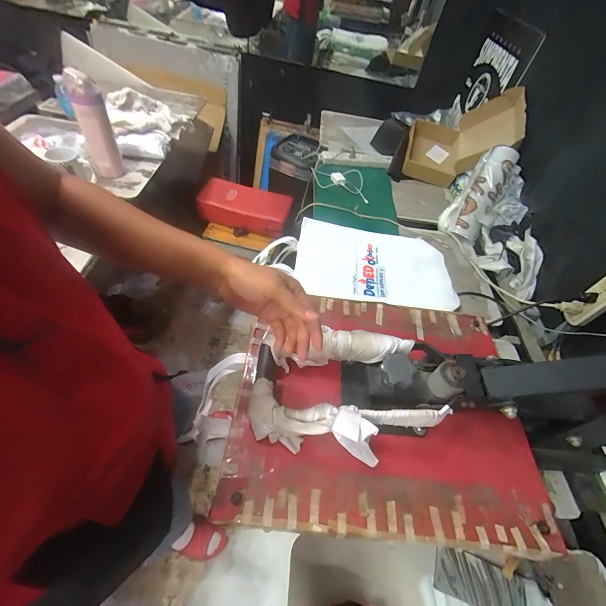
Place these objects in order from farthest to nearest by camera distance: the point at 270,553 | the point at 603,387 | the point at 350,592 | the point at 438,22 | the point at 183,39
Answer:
the point at 438,22 > the point at 183,39 > the point at 270,553 > the point at 350,592 > the point at 603,387

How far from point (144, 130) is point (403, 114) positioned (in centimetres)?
117.5

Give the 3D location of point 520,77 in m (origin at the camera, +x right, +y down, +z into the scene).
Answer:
(0.827, -0.856, 1.197)

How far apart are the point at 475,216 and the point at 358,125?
838 mm

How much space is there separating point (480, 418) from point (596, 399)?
15.2 centimetres

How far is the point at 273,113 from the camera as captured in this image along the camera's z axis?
1817 mm

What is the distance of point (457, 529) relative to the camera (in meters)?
0.40

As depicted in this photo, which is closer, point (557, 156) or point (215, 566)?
point (215, 566)

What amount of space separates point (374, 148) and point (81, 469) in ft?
4.96

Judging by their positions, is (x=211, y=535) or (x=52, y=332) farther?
(x=211, y=535)

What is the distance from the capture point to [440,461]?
46.3 centimetres

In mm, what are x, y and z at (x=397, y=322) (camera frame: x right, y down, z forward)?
(188, 39, 614)

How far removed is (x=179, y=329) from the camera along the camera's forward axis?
1.59m

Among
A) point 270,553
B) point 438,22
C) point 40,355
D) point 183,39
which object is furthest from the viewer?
point 438,22

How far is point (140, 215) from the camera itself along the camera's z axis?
395 mm

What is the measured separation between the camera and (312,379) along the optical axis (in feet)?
1.73

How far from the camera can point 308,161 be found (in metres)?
1.42

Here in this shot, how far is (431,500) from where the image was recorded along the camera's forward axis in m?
0.41

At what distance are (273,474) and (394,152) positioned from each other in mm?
1381

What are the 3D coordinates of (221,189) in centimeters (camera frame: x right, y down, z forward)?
(-35.6, -49.9, 139.8)

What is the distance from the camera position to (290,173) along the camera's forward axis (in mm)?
1447

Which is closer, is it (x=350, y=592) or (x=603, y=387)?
(x=603, y=387)

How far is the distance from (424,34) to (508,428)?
2419mm
